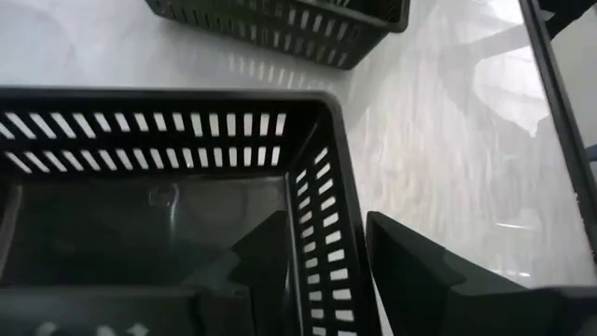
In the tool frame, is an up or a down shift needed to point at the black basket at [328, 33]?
up
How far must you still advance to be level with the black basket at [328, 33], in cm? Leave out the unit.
7.6
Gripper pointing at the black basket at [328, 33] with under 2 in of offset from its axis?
Nope
